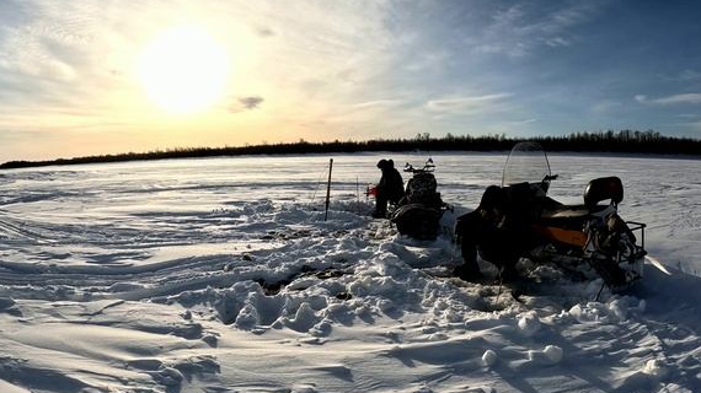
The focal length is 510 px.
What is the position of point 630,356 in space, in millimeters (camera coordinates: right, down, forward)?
(2308, 1325, 4267)

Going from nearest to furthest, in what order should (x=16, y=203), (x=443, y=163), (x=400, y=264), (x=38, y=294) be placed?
1. (x=38, y=294)
2. (x=400, y=264)
3. (x=16, y=203)
4. (x=443, y=163)

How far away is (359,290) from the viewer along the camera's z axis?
20.2 ft

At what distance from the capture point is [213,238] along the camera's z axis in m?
9.65

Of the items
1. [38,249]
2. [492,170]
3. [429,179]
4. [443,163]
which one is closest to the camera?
[38,249]

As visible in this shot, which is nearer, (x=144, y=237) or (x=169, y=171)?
(x=144, y=237)

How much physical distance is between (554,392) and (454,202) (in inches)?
416

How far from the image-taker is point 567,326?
191 inches

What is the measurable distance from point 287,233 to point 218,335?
543 cm

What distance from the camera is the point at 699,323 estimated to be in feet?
15.4

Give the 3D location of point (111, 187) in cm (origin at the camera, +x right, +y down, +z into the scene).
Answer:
(-983, -38, 2098)

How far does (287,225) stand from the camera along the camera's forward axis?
11.2 m

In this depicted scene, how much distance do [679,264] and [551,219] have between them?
5.21 feet

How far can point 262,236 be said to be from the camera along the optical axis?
9941mm

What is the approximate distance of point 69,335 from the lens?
4653mm

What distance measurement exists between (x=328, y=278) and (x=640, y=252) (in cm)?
367

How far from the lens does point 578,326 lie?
190 inches

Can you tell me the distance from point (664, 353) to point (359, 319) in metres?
2.71

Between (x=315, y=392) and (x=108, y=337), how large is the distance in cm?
215

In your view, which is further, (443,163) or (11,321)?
(443,163)

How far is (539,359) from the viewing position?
424 cm

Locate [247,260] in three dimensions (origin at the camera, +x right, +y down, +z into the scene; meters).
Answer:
(-1.57, 0.99, 7.82)

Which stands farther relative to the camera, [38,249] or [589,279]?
[38,249]
